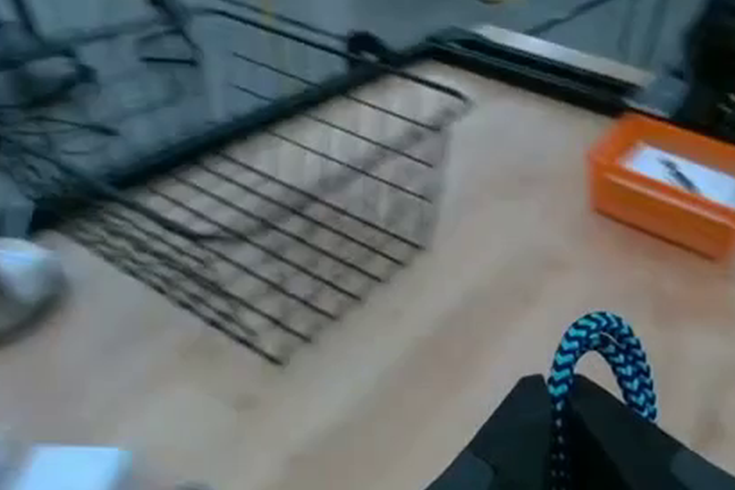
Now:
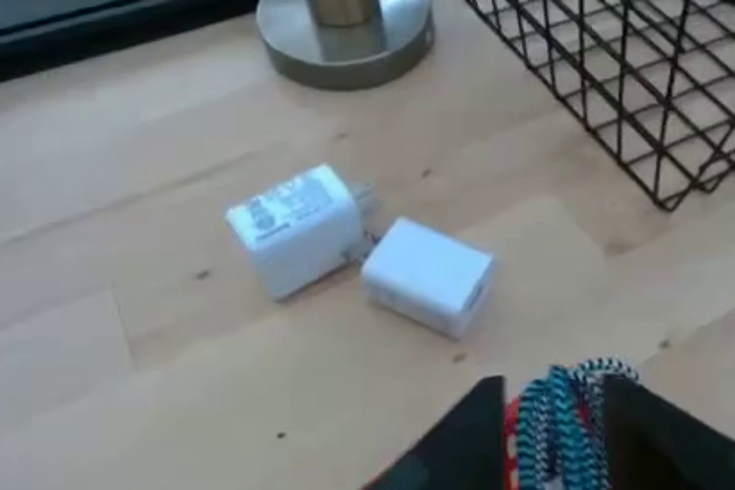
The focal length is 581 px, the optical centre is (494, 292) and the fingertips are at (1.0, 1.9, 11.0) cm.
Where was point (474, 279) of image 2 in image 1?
[110, 470]
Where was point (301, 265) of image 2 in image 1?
out of view
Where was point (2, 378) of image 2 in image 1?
out of view
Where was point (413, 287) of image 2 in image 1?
out of view
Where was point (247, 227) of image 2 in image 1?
out of view
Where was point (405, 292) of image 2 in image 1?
out of view
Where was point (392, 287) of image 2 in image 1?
out of view
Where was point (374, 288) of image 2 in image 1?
out of view
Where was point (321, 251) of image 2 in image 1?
out of view
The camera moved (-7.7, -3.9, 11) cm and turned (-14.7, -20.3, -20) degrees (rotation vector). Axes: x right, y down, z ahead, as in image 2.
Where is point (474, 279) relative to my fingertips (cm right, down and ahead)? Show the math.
Same point in image 1: (110, 470)
Lens distortion: small
Without the rotation = (110, 470) rotated by (14.7, 20.3, 20) degrees = (353, 218)
Shift in x = 353 - 474 = -121 px
Pixels from centre = 353 - 494 = -141 px
Depth = (focal length * move right - pixels from centre * move ahead) / shift = (581 * (-7.7) - (-141) * 11) / (-121) = (-4473.7 - (-1551)) / (-121) = -2922.7 / (-121) = 24.2 cm
Right of the camera = (x - centre x) * depth / focal length = (474 - 494) * 24.2 / 581 = -0.8 cm
Down from the camera = (y - centre y) * depth / focal length = (279 - 292) * 24.2 / 581 = -0.5 cm
Offset = (right, down, depth) - fingertips = (-0.8, -0.5, 24.2) - (1.0, 1.9, 11.0) = (-1.8, -2.4, 13.2) cm
Would the fingertips close on that exact spot? no
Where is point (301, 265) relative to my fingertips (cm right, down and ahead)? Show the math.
Same point in image 1: out of view, so can't triangulate
Depth by eye ≈ 23.9 cm
Right of the camera = (x - centre x) * depth / focal length = (301 - 494) * 23.9 / 581 = -7.9 cm
Down from the camera = (y - centre y) * depth / focal length = (265 - 292) * 23.9 / 581 = -1.1 cm
Offset = (right, down, depth) - fingertips = (-7.9, -1.1, 23.9) - (1.0, 1.9, 11.0) = (-8.9, -3.0, 12.9) cm
Would the fingertips close on that exact spot? no
